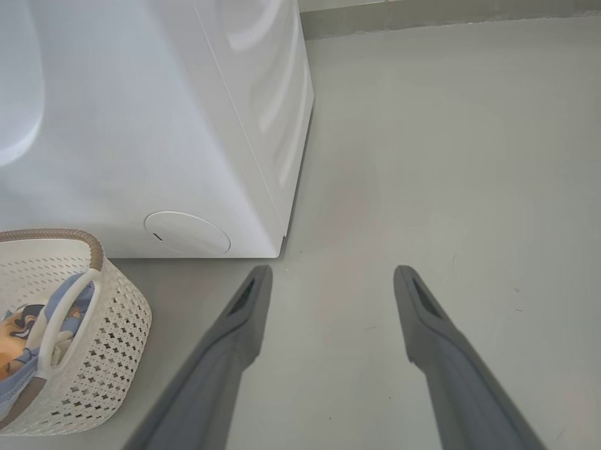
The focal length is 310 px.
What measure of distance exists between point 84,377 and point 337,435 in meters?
0.259

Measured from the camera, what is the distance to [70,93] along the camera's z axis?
247 mm

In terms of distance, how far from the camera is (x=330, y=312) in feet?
1.263

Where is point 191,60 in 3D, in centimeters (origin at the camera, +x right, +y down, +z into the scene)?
(-8.0, -12.1, 22.8)

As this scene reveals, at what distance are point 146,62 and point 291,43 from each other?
0.333m

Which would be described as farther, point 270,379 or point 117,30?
point 270,379

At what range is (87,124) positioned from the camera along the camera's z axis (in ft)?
0.890

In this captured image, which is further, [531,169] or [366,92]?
[366,92]

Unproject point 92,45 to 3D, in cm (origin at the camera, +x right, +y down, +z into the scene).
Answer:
(-14.1, -12.2, 21.1)

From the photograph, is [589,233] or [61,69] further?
[589,233]

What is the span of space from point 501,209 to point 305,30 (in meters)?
0.700

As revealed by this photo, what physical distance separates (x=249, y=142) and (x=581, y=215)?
0.447 metres

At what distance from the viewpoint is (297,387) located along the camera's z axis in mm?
342

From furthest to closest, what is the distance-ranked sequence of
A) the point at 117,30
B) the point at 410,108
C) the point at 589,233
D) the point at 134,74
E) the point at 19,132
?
the point at 410,108
the point at 589,233
the point at 19,132
the point at 134,74
the point at 117,30

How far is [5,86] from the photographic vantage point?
271 mm

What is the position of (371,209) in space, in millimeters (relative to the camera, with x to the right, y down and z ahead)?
(109, -24, 469)

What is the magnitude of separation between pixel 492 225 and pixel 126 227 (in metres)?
0.488

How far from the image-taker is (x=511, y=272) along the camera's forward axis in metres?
0.365

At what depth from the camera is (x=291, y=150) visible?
478mm

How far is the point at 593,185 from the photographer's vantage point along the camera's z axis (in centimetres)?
40.9

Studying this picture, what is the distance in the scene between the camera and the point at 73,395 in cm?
30.2

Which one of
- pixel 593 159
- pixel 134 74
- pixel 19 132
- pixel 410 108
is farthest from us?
pixel 410 108

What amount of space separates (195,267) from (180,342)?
11.1 cm
